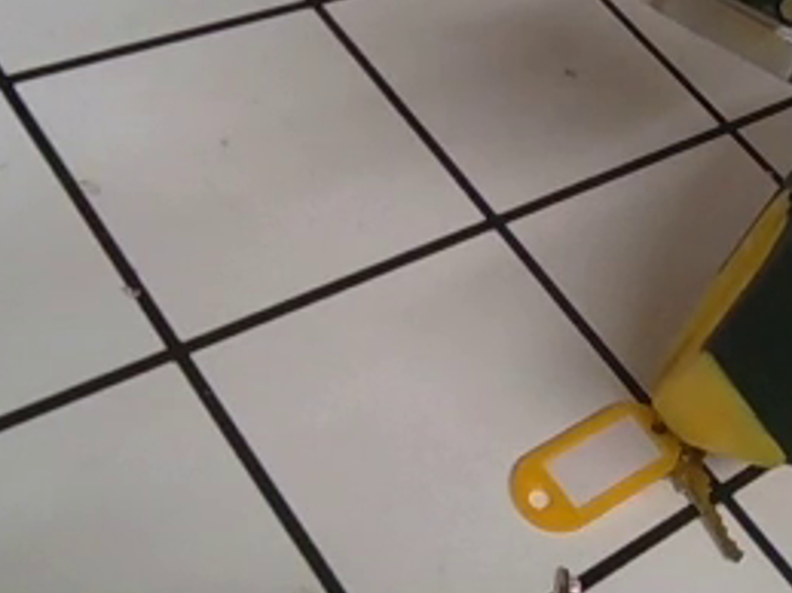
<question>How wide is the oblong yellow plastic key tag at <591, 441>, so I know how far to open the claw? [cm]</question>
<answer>Around 2 cm, I'd say.</answer>
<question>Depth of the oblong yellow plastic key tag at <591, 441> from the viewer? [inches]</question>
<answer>I'd estimate 12 in.</answer>
